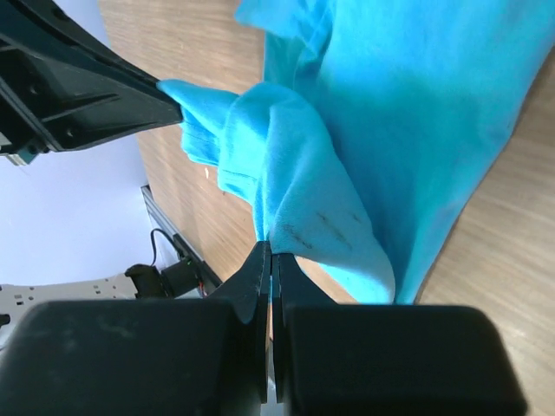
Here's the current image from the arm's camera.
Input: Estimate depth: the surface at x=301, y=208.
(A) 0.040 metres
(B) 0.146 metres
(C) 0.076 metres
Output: B
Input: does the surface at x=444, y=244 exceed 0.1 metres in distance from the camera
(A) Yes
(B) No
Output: A
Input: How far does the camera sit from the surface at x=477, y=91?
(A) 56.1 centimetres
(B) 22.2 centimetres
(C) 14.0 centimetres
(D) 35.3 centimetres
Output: C
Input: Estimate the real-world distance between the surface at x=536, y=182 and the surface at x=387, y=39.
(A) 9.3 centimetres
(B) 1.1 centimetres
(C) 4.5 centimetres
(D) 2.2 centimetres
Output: A
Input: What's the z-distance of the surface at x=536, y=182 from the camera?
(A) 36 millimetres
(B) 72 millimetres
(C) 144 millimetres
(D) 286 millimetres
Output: C
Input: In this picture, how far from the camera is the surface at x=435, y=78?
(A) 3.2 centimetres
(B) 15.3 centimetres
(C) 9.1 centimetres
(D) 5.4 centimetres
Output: B
